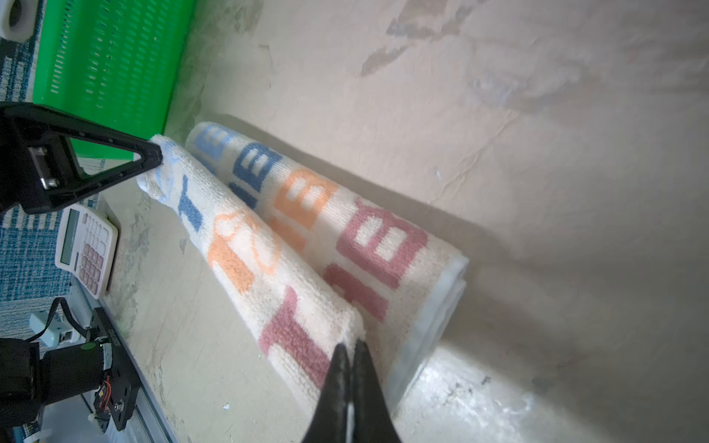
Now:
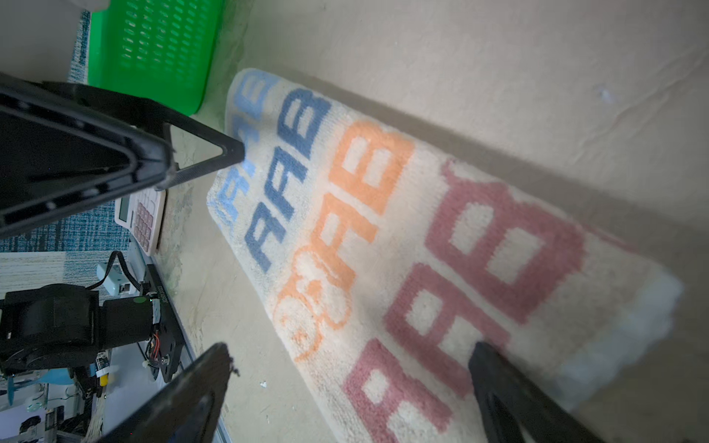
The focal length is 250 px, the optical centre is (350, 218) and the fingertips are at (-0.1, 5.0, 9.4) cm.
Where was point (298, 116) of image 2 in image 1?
[254, 160]
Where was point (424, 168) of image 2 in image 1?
[343, 198]
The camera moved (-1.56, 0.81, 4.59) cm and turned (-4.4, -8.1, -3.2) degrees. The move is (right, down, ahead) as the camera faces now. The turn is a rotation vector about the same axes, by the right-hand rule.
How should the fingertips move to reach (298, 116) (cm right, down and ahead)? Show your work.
Same point in image 1: (254, 160)
Lens distortion: small, but non-square pixels can throw off triangulation
Estimated depth ≈ 15.9 cm
Right of the camera ≈ -3.3 cm
Down from the camera ≈ -6.1 cm
Offset = (right, down, depth) − fingertips = (-3.3, -6.1, 15.9) − (-0.1, 5.0, 9.4) = (-3.2, -11.1, 6.5) cm
If I closed now, would that point be between the fingertips? no
